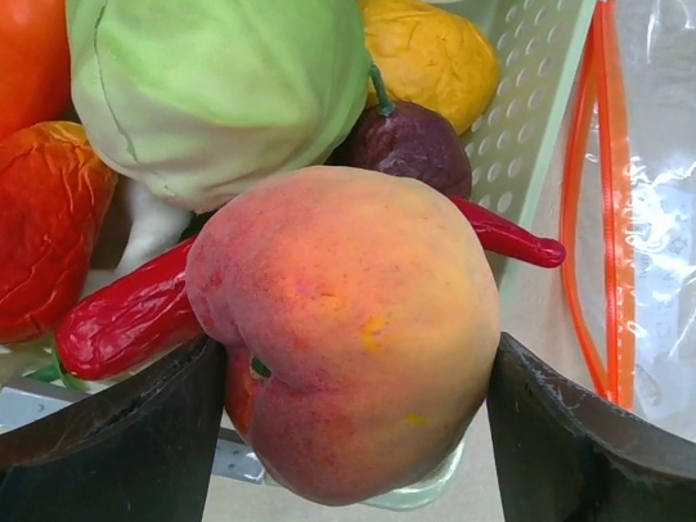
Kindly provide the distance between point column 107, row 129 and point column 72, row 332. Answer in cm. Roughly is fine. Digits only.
6
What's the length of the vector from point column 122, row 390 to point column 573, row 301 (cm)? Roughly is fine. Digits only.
25
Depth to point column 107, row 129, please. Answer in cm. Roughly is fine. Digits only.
15
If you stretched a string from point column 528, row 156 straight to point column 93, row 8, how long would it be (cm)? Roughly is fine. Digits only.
15
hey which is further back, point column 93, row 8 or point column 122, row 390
point column 93, row 8
